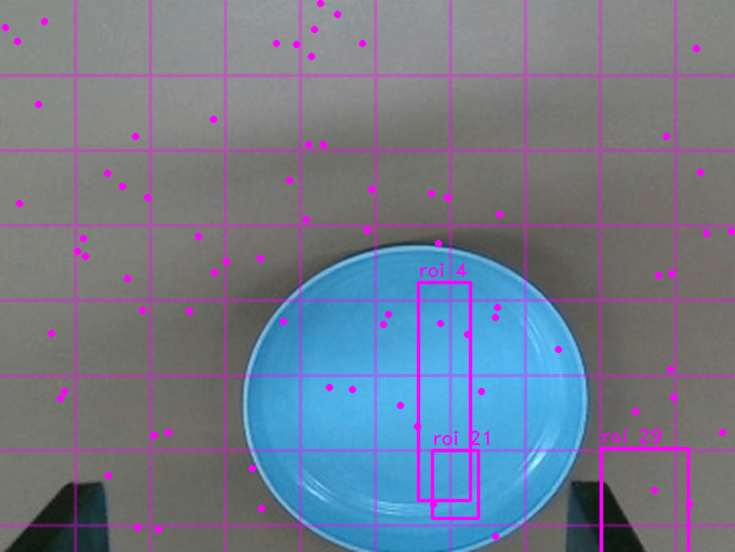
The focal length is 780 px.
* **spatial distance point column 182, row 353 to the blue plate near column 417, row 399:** 5.7 inches
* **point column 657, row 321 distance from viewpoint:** 18.4 inches
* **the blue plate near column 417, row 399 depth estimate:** 18.9 inches
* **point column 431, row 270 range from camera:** 17.8 inches
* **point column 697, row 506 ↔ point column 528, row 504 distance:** 4.6 inches
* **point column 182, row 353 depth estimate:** 18.9 inches
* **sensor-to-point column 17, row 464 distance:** 19.8 inches
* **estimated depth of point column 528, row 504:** 18.9 inches
